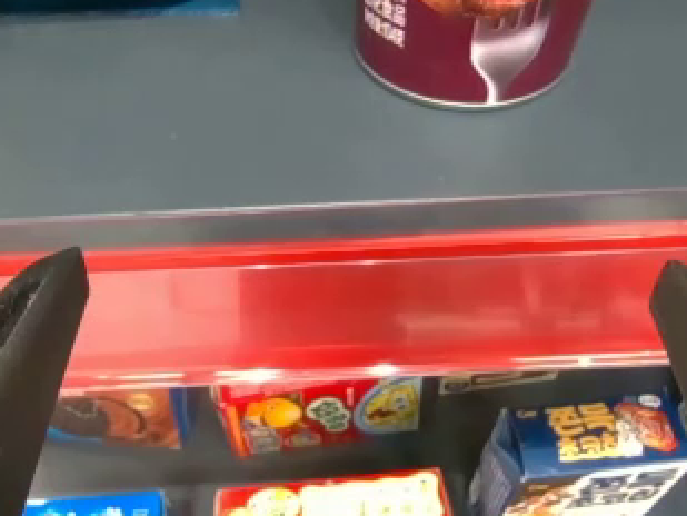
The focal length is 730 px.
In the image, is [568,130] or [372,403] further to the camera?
[372,403]

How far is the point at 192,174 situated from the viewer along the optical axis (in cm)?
20.1

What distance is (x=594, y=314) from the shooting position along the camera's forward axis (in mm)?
203

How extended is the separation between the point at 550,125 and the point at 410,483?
11.76 inches

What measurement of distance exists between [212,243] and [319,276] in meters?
0.030

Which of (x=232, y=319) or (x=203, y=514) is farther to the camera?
(x=203, y=514)

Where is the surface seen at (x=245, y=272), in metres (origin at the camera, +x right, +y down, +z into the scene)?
(-0.026, 0.004, 0.191)

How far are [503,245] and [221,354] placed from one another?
8.2 cm

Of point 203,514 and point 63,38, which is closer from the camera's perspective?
point 63,38

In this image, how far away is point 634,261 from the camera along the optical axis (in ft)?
0.646

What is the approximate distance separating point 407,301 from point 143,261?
7.2 cm

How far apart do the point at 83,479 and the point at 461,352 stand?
0.407 m

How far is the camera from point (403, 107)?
0.219 meters

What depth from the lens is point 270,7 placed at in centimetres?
24.8

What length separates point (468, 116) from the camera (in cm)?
21.7

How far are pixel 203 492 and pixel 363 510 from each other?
0.133m

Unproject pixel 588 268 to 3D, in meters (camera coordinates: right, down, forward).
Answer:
(0.065, 0.003, 0.197)

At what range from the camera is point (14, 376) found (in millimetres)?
93

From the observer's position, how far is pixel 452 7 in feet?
0.639

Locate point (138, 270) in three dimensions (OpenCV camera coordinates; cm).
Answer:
(-5.4, 0.3, 18.9)

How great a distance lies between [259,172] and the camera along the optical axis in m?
0.202
